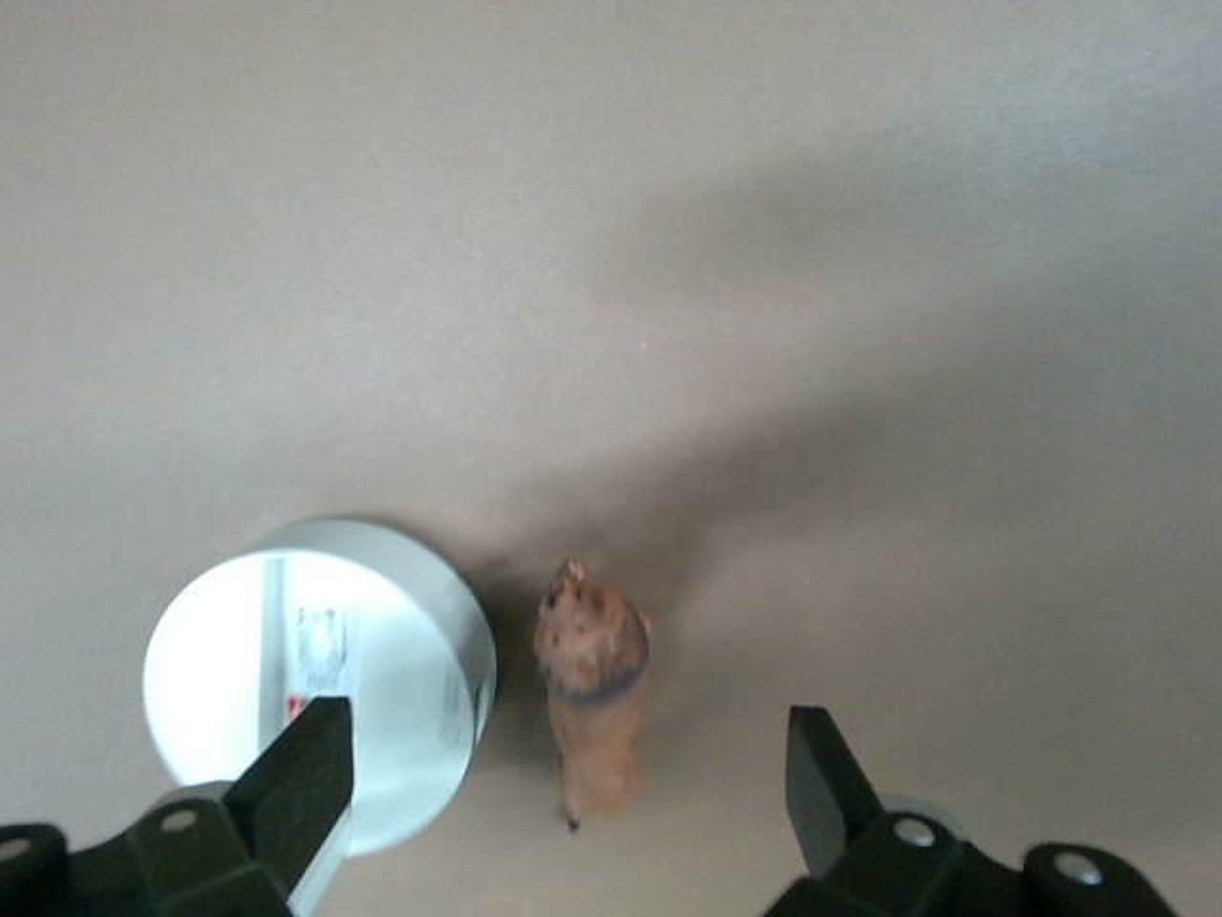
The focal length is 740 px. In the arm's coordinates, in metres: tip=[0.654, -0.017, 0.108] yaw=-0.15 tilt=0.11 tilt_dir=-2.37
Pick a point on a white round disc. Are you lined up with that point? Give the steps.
White round disc: at (398, 688)
Spot straight below the gripper: (587, 674)
Error right in the picture ≈ -0.070 m
Error up in the picture ≈ -0.026 m
Picture right, in the arm's axes = (cos(yaw), sin(yaw)) = (cos(-0.15), sin(-0.15)) = (0.989, -0.149)
Picture up, in the arm's axes = (-sin(yaw), cos(yaw)) = (0.149, 0.989)
Move = error right · picture right + error up · picture up = -0.070 · (0.989, -0.149) + (-0.026) · (0.149, 0.989) = (-0.073, -0.015) m
New position = tip + move = (0.654, -0.017) + (-0.073, -0.015) = (0.581, -0.032) m
Distance to move = √((-0.073)² + (-0.015)²) = 0.075 m
Lined up (within 0.02 m)? 0.075 ≥ 0.02, so no
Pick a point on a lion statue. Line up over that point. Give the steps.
Lion statue: at (596, 698)
Spot straight below the gripper: (587, 674)
Error right in the picture ≈ 0.001 m
Error up in the picture ≈ -0.009 m
Picture right, in the arm's axes = (cos(yaw), sin(yaw)) = (cos(-0.15), sin(-0.15)) = (0.989, -0.149)
Picture up, in the arm's axes = (-sin(yaw), cos(yaw)) = (0.149, 0.989)
Move = error right · picture right + error up · picture up = 0.001 · (0.989, -0.149) + (-0.009) · (0.149, 0.989) = (0.000, -0.009) m
New position = tip + move = (0.654, -0.017) + (0.000, -0.009) = (0.654, -0.026) m
Distance to move = √(0.000² + (-0.009)²) = 0.009 m
Lined up to begin with (within 0.02 m)? 0.009 < 0.02, so yes
